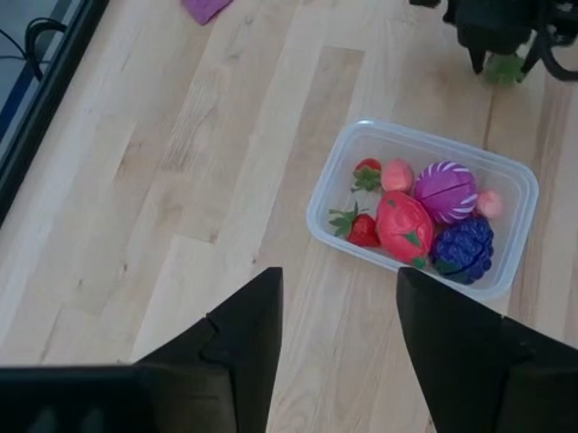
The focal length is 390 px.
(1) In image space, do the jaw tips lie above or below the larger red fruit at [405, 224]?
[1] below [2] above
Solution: [1] below
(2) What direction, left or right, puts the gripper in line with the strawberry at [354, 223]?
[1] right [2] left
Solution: [1] right
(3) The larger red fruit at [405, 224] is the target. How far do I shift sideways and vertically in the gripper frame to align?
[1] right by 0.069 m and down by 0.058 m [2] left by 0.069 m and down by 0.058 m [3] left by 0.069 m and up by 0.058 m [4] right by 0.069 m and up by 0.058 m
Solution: [1] right by 0.069 m and down by 0.058 m
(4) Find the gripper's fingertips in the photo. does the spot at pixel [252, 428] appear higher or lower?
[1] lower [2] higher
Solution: [1] lower
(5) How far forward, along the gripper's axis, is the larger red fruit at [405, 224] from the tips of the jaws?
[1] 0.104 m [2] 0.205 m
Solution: [2] 0.205 m
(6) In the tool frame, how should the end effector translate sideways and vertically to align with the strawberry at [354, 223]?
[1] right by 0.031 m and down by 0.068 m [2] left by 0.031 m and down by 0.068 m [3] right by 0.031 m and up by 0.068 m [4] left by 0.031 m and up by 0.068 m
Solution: [1] right by 0.031 m and down by 0.068 m
